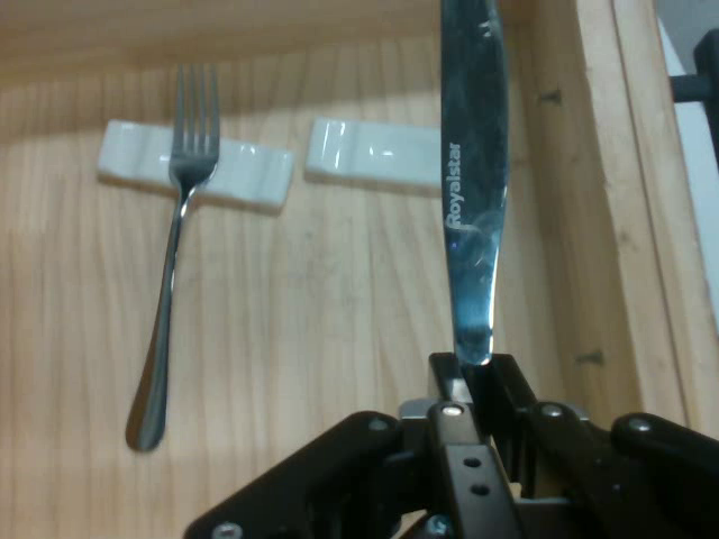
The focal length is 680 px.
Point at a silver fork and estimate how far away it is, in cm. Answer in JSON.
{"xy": [196, 152], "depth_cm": 39.3}
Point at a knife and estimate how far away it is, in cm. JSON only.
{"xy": [475, 115], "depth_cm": 16.9}
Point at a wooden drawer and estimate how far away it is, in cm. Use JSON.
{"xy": [310, 311], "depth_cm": 37.9}
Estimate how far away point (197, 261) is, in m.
0.392
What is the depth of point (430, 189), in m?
0.385
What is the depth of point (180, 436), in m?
0.370
